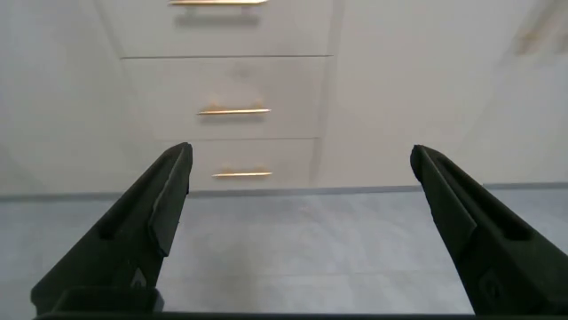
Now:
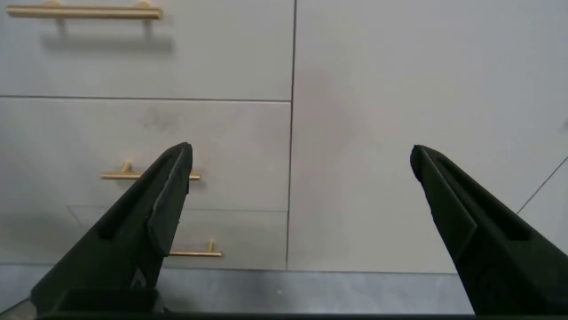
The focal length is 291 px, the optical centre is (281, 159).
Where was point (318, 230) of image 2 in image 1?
[333, 153]
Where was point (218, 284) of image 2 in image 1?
[257, 204]
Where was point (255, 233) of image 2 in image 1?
[288, 158]
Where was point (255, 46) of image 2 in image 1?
[310, 20]
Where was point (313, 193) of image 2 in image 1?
[334, 122]
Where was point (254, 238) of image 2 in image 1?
[287, 163]
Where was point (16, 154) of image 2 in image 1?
[130, 103]
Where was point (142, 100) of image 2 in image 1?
[231, 57]
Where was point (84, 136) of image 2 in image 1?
[184, 86]
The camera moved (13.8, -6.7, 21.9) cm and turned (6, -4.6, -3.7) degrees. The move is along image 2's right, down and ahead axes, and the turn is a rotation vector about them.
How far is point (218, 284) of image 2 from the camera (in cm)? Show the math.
Match in image 1: (257, 204)
Lens distortion: small
With the camera's turn undone = (257, 204) rotated by (-6, 4.6, 3.7) degrees = (276, 235)
Parallax in x = 276 − 218 = 58 px
Pixels from centre = 276 − 281 = -5 px
Depth = (focal length × move right − pixels from centre × move ahead) ÷ parallax = (291 × 13.8 − (-5) × 21.9) ÷ 58 = (4015.8 − (-109.5)) ÷ 58 = 4125.3 ÷ 58 = 71.1 cm
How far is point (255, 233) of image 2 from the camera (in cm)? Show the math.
Match in image 1: (288, 158)
Lens distortion: small
With the camera's turn undone = (288, 158) rotated by (-6, 4.6, 3.7) degrees = (311, 190)
Parallax in x = 311 − 255 = 56 px
Pixels from centre = 311 − 281 = 30 px
Depth = (focal length × move right − pixels from centre × move ahead) ÷ parallax = (291 × 13.8 − 30 × 21.9) ÷ 56 = (4015.8 − 657) ÷ 56 = 3358.8 ÷ 56 = 60.0 cm
